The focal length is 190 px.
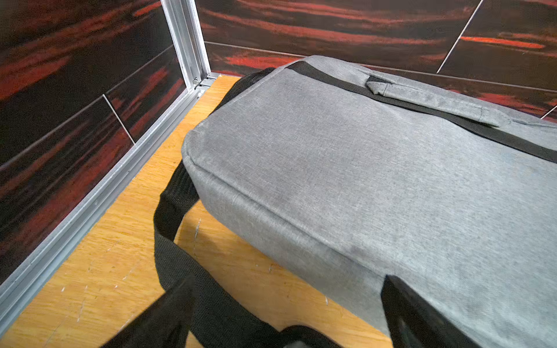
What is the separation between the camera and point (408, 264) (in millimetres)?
111

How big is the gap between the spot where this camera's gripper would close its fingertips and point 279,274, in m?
0.079

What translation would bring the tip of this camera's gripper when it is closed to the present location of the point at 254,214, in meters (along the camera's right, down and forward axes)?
(-0.018, -0.025, 0.039)

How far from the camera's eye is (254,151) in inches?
6.25

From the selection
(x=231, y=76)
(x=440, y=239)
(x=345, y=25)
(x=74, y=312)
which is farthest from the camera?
(x=231, y=76)

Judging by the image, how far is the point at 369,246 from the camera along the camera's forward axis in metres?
0.117

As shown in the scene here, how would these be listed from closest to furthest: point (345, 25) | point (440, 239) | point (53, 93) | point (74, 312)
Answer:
1. point (440, 239)
2. point (74, 312)
3. point (53, 93)
4. point (345, 25)

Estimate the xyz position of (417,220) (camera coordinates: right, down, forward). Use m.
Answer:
(0.088, 0.028, 0.126)

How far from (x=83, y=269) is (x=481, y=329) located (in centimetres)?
27.9

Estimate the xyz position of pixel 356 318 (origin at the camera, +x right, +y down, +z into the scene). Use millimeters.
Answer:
(58, 104, 150)

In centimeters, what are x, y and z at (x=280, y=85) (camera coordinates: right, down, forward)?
(0.0, -9.6, 22.6)

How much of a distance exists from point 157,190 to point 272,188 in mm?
156

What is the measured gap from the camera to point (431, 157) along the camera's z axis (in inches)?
6.43

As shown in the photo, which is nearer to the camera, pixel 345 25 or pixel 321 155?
pixel 321 155

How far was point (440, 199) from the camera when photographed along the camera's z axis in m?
0.137

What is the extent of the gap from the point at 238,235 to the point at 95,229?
141 mm

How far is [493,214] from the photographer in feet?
0.435

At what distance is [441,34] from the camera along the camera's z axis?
29.5cm

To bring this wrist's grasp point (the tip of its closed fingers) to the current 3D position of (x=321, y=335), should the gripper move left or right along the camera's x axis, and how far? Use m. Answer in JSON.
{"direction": "right", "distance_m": 0.029}

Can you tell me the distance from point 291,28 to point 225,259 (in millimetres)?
342

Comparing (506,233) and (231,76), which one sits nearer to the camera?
(506,233)

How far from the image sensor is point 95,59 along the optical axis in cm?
24.7

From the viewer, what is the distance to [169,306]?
80 millimetres

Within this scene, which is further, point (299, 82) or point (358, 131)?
point (299, 82)

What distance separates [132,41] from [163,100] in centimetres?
9.1

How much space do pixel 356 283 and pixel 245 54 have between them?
39.3cm

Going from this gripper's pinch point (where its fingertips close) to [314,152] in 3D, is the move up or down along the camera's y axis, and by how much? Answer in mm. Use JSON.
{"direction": "up", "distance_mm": 67}
